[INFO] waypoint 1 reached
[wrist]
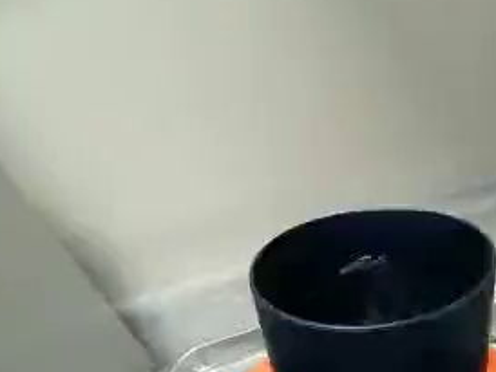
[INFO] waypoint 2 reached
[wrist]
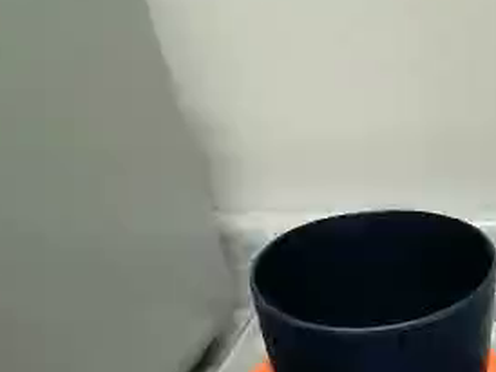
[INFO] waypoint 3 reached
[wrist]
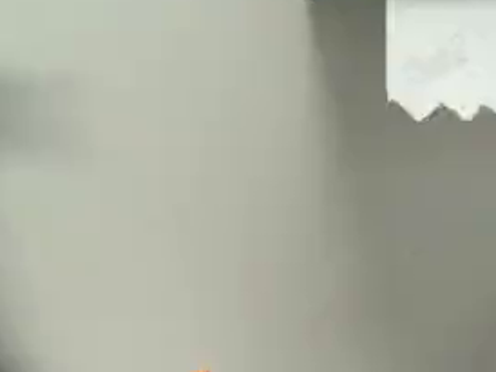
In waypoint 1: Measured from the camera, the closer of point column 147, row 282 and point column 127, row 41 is point column 127, row 41.
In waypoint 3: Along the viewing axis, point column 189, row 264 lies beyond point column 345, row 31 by 0.060 m.
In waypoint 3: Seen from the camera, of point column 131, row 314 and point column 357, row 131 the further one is point column 131, row 314.
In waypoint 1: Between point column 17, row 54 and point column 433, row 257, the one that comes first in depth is point column 433, row 257.
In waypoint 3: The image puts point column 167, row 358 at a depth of 0.461 m.
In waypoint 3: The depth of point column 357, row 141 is 0.389 m.
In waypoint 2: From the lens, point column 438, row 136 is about 0.332 m away.
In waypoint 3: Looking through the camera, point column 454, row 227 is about 0.373 m away.
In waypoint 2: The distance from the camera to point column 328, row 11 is 0.343 m.
